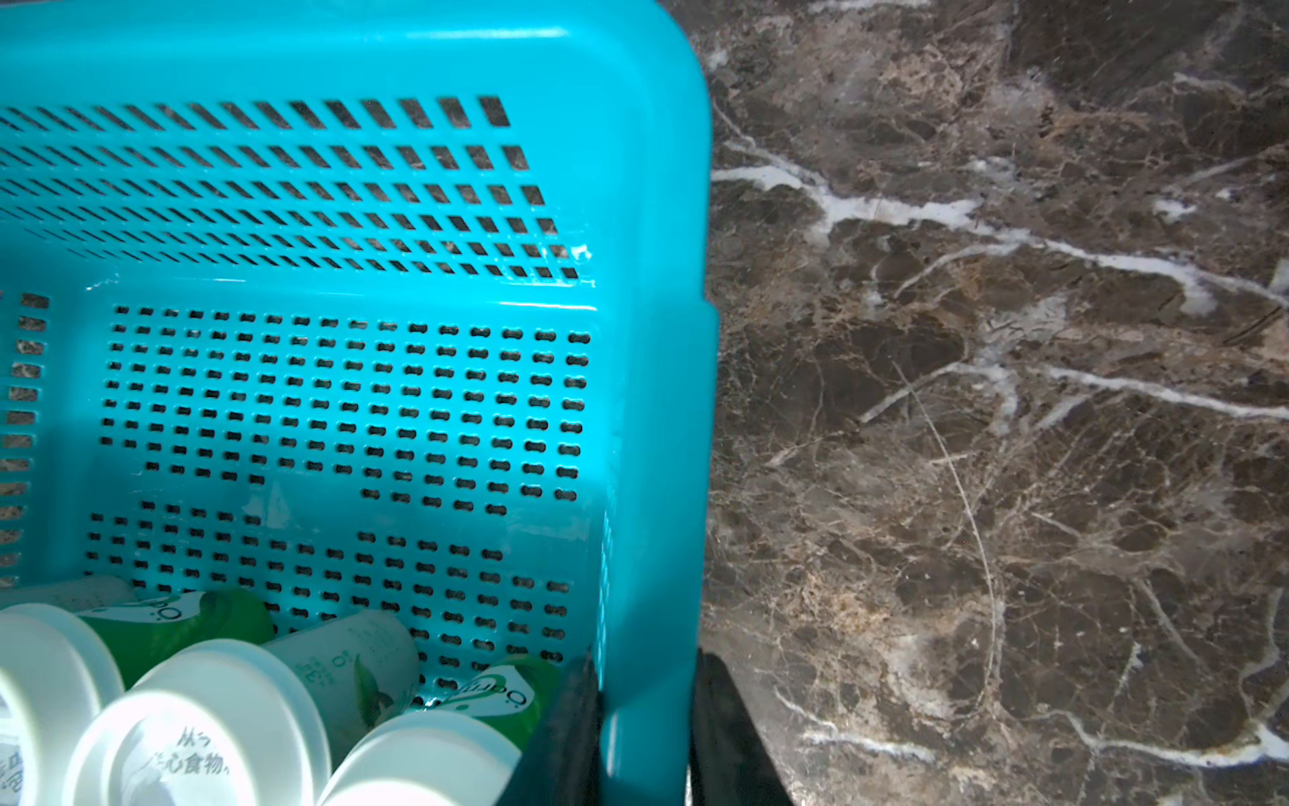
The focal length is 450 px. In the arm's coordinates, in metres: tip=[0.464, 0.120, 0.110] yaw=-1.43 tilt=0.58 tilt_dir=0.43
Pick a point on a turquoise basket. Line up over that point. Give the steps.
Turquoise basket: pixel (360, 320)
Going straight down, the gripper lands at: (640, 671)
Gap right in the picture ≈ -0.141 m
Gap up in the picture ≈ 0.096 m
Picture right, in the arm's axes = (cos(yaw), sin(yaw)) = (cos(-1.43), sin(-1.43)) = (0.140, -0.990)
Picture up, in the arm's axes = (-sin(yaw), cos(yaw)) = (0.990, 0.140)
Move = gap right · picture right + gap up · picture up = -0.141 · (0.140, -0.990) + 0.096 · (0.990, 0.140) = (0.075, 0.153) m
New position = tip + move = (0.464, 0.120) + (0.075, 0.153) = (0.539, 0.273) m
Distance to move = √(0.075² + 0.153²) = 0.170 m
Lined up already (within 0.02 m)? 0.170 ≥ 0.02, so no
